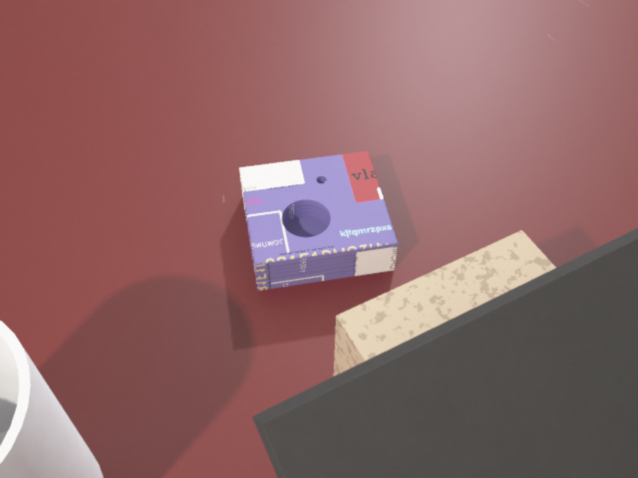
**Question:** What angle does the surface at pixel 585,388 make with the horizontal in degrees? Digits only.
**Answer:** 35

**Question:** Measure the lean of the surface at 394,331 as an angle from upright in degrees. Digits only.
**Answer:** 90

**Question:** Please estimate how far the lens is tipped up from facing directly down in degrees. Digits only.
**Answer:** 38

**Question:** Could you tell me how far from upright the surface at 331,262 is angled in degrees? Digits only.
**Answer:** 0

